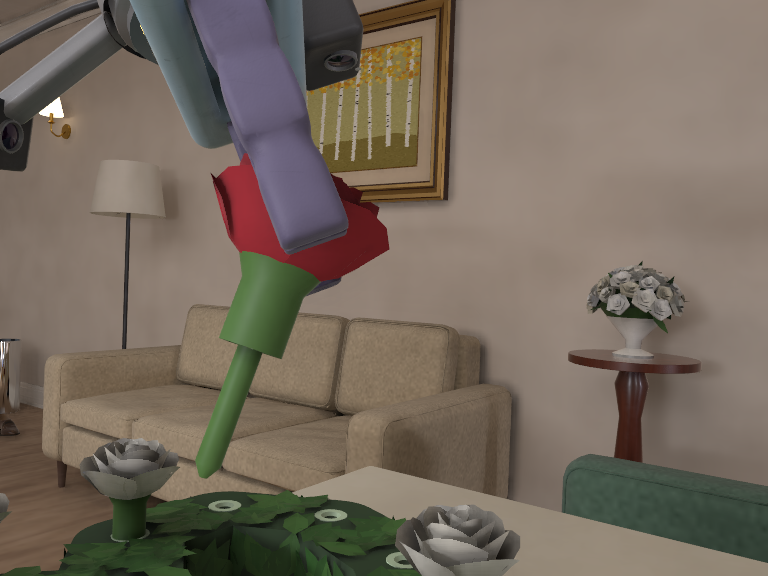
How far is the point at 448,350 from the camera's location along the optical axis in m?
2.478

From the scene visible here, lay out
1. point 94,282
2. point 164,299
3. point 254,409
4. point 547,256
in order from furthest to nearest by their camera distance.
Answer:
1. point 94,282
2. point 164,299
3. point 254,409
4. point 547,256

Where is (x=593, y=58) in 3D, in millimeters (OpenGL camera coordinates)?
(758, 831, -2410)

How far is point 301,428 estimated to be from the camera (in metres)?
2.407

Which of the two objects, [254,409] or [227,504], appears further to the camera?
[254,409]

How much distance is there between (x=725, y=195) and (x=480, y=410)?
1070 millimetres

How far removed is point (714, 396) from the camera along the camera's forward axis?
7.112 feet

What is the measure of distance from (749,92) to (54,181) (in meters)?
4.239

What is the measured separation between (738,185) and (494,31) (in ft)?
3.627

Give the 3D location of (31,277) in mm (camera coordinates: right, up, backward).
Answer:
(-2525, 75, -4769)

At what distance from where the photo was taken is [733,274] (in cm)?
213.9

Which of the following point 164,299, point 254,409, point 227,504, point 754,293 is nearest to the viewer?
point 227,504

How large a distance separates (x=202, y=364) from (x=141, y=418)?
650 millimetres

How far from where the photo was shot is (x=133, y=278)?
404.6 centimetres

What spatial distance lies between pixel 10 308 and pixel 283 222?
217.79 inches

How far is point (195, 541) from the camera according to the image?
379 millimetres

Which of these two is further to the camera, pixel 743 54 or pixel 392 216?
pixel 392 216

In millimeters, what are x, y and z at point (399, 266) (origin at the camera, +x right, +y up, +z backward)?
(68, 94, -2900)

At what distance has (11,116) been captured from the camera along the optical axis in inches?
8.99

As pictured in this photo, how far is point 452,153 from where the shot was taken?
9.023 feet

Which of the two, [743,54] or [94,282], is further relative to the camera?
[94,282]

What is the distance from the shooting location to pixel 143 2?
0.516 ft

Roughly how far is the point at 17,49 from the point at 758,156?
4991 millimetres
